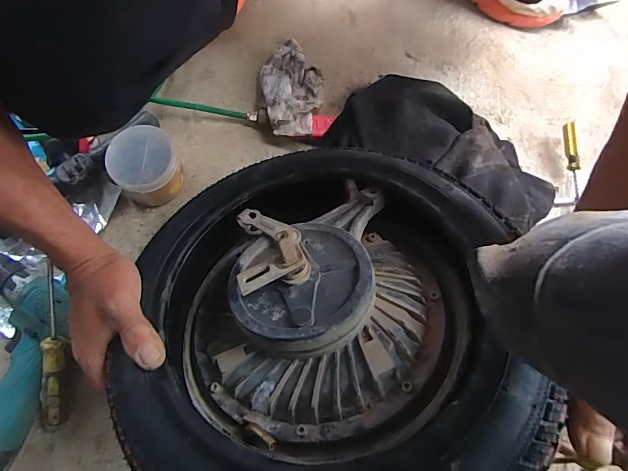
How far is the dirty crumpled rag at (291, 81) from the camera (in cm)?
56.1
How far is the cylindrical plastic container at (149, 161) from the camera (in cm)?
50.0
